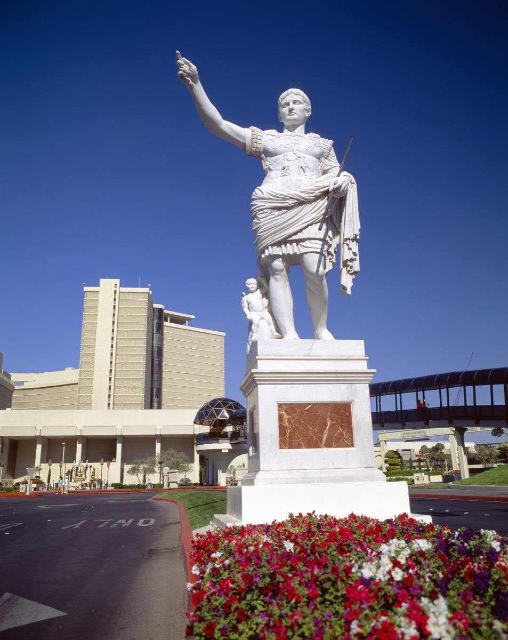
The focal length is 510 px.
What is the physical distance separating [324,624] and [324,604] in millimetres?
291

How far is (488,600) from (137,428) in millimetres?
59158

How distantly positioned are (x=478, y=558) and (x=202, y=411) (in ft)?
148

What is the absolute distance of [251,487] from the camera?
462cm

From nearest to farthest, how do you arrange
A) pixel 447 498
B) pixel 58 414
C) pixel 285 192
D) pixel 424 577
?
pixel 424 577 < pixel 285 192 < pixel 447 498 < pixel 58 414

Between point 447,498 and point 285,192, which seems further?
point 447,498

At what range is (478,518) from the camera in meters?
9.79

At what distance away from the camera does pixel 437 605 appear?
1949mm

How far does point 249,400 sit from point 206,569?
294 centimetres

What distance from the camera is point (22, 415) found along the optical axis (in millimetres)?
58094

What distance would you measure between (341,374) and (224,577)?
111 inches

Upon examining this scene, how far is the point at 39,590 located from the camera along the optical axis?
4762 millimetres

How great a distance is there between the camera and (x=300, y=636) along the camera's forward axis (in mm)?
2094

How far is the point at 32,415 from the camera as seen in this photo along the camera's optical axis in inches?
2285

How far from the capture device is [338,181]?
18.8 ft

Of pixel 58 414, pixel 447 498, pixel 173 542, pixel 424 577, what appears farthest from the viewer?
pixel 58 414

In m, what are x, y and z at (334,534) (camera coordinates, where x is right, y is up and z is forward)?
(0.51, -1.36, 3.25)

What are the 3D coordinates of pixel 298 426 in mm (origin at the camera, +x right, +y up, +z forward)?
(436, -1035, 4996)

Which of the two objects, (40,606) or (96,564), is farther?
(96,564)

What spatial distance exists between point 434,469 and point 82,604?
57.8 metres

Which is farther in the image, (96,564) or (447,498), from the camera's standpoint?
(447,498)

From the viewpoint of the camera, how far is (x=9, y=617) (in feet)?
12.6

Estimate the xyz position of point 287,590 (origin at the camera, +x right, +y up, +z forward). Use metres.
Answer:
(0.15, -1.23, 2.35)
